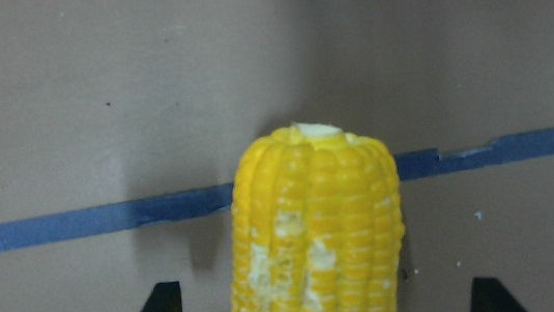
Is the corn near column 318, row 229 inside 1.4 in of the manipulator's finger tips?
no
